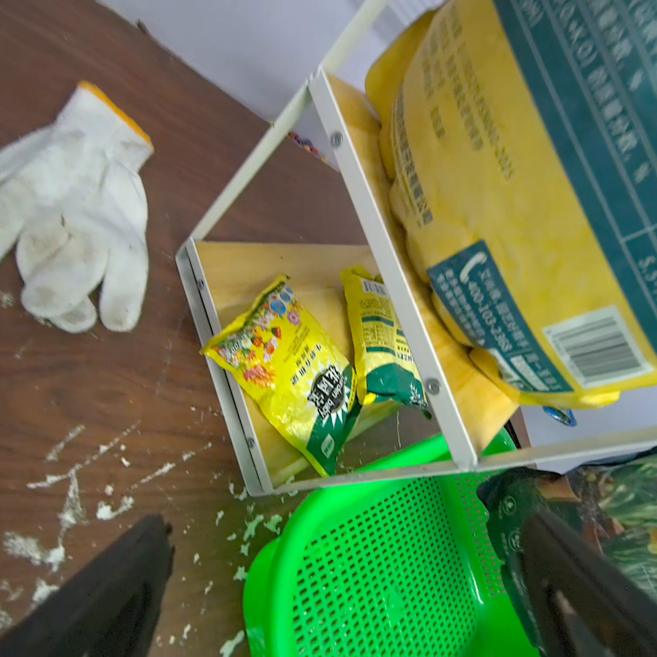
Range to the green basket (centimeters)?

35.0cm

Longest side of the yellow-and-green fertilizer bag at (275, 347) — how long (centimeters)?

13.7cm

Estimate the yellow-and-green fertilizer bag at (275, 347)'s real width, not how big it looks in the image. [centimeters]

8.8cm

Estimate depth: the yellow-and-green fertilizer bag at (275, 347). [centimeters]

29.3cm

